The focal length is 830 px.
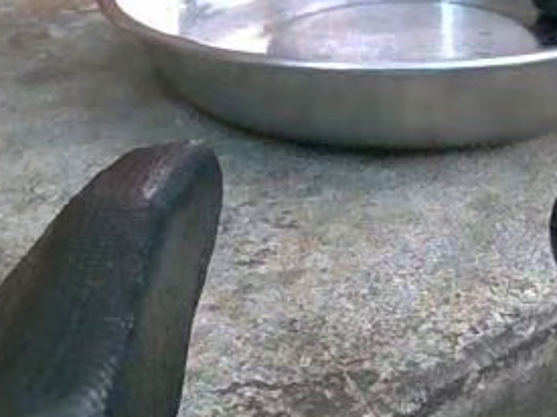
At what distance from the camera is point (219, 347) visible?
13.7 cm

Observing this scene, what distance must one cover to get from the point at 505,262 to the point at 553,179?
0.108ft

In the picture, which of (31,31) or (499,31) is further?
(31,31)

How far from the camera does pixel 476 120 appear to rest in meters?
0.178

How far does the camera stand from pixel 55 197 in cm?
18.3

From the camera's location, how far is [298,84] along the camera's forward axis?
0.176 m

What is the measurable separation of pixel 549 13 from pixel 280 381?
0.543 ft

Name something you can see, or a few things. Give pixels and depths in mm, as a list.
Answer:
- dish [369, 19]: 265 mm

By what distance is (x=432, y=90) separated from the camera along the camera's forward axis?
16.9 centimetres

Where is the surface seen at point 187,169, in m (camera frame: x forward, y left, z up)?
(0.100, 0.011, 0.005)

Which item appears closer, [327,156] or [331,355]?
[331,355]

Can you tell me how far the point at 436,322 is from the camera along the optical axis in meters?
0.138

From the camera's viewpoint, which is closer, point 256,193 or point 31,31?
point 256,193

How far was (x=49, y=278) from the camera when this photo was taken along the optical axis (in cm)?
7.1

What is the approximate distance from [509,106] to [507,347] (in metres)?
0.062

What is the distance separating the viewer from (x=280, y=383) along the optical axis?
0.424ft

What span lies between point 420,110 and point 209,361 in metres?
0.073

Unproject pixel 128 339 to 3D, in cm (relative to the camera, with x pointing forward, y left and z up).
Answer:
(6.6, 1.1, -1.0)
